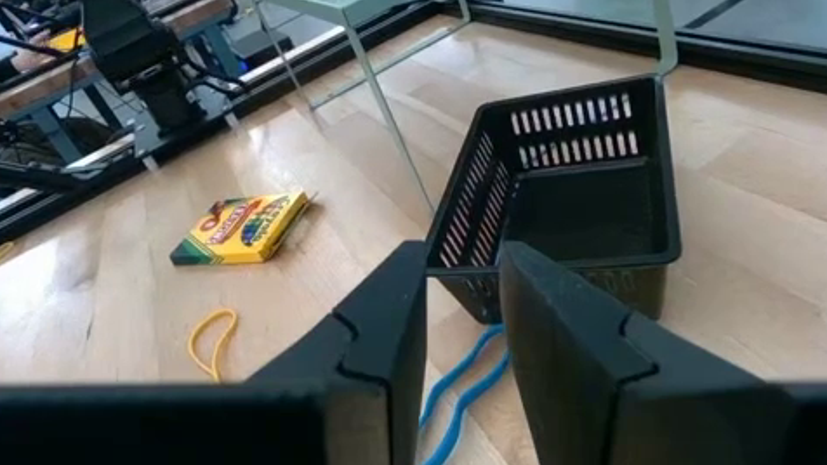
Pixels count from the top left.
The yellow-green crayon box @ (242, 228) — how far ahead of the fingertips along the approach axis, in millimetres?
About 303 mm, forward only.
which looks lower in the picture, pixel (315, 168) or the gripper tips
In the picture, the gripper tips appear lower than pixel (315, 168).
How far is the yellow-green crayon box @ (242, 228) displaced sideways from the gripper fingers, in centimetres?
Just about 14.8 cm to the left.
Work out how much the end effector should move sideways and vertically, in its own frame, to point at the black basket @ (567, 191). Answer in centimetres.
The alignment correction needed for the black basket @ (567, 191) in gripper coordinates is 8.2 cm to the right and 7.9 cm down.
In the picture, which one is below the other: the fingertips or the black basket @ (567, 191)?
In the picture, the fingertips are below the black basket @ (567, 191).
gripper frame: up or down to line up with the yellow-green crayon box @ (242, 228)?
In the gripper's frame, the vertical direction toward the yellow-green crayon box @ (242, 228) is down.
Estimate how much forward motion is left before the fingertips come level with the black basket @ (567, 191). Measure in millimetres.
228 mm ahead.
